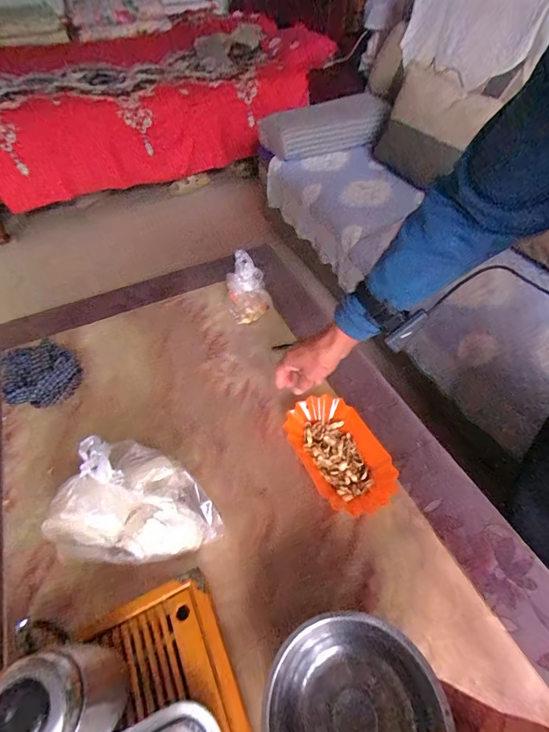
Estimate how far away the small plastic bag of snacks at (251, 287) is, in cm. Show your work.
Endpoints: (235, 251), (255, 322)
Physical size ~ 16.8 cm
Size in the image = sqrt((255 - 235)**2 + (322 - 251)**2) = 74 px
Focal length ~ 360 px
Distance from the camera = focal length * physical size / size in the image = 360 * 16.8 / 74 = 81.7 cm
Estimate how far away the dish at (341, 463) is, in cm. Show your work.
Endpoints: (297, 401), (378, 509)
Physical size ~ 23.2 cm
Size in the image = sqrt((378 - 297)**2 + (509 - 401)**2) = 135 px
Distance from the camera = focal length * physical size / size in the image = 360 * 23.2 / 135 = 61.9 cm
